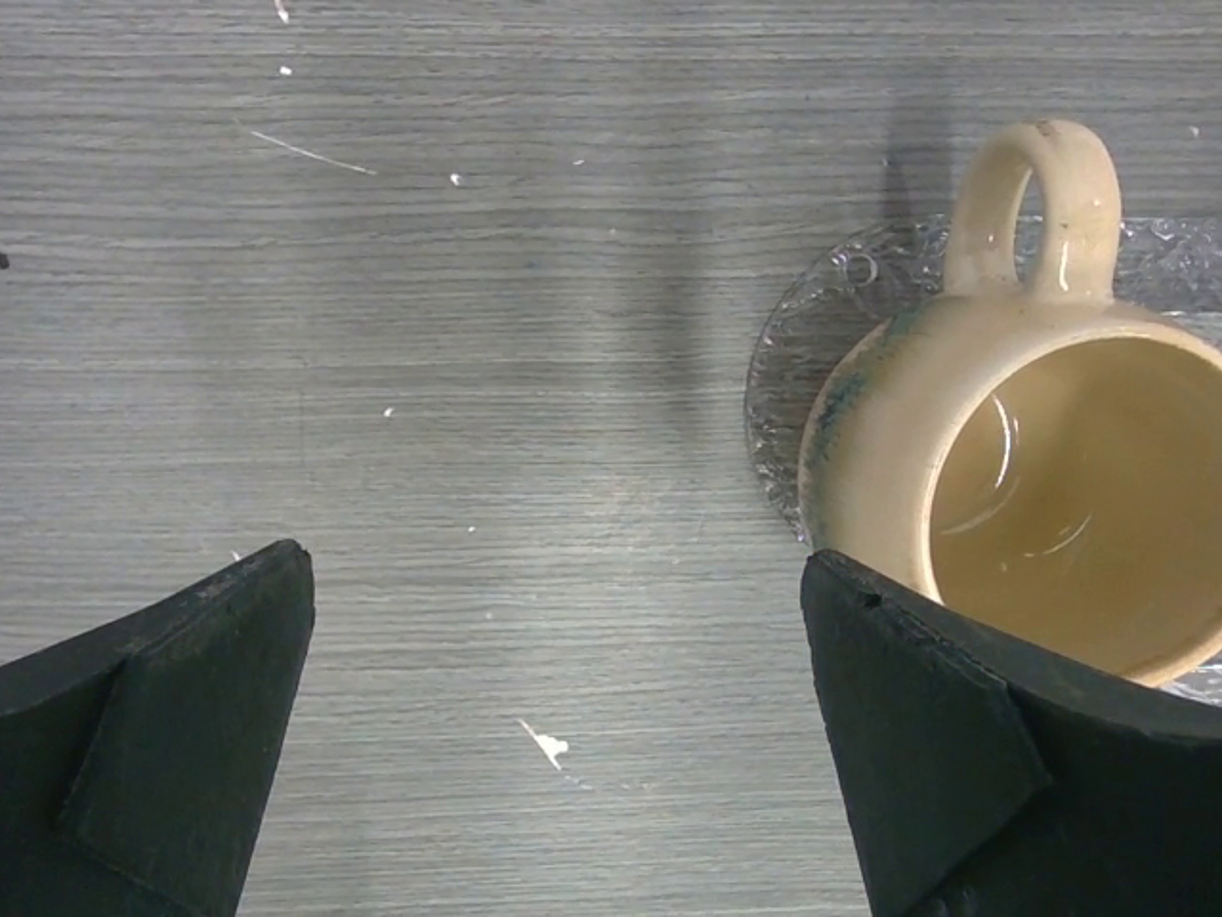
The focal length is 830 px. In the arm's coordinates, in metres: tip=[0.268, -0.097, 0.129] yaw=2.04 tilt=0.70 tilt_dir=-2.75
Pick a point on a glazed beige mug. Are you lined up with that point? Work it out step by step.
Glazed beige mug: pixel (1049, 472)
Where the gripper would land if it went straight down: (538, 456)
Offset right in the image: about 0.154 m
Offset up in the image: about -0.003 m
Image right, in the arm's axes = (cos(yaw), sin(yaw)) = (cos(2.04), sin(2.04)) = (-0.452, 0.892)
Image up, in the arm's axes = (-sin(yaw), cos(yaw)) = (-0.892, -0.452)
Move = offset right * image right + offset up * image up = 0.154 * (-0.452, 0.892) + (-0.003) * (-0.892, -0.452) = (-0.067, 0.139) m
Goal = tip + move = (0.268, -0.097) + (-0.067, 0.139) = (0.201, 0.042) m
Length of the move = sqrt((-0.067)^2 + 0.139^2) = 0.154 m
Lined up (within 0.02 m)? 0.154 >= 0.02, so no
